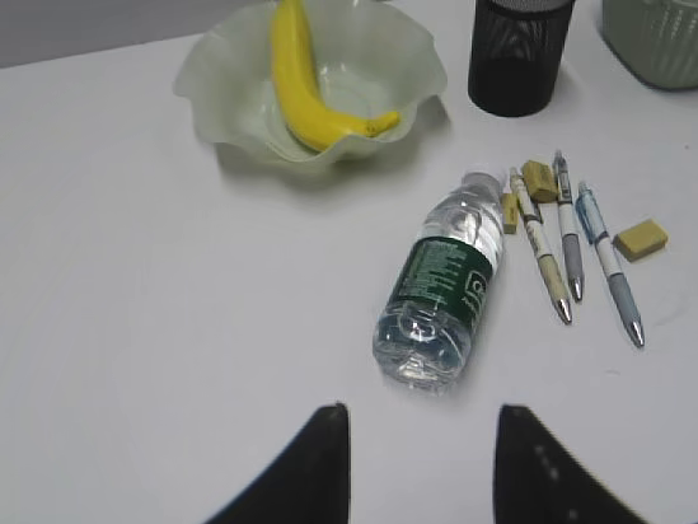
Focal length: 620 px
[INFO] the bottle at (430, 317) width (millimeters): 53
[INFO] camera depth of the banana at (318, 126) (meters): 0.491
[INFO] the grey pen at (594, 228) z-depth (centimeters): 46.2
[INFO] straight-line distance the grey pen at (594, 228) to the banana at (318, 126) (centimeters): 22.5
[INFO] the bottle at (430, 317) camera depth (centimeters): 36.1
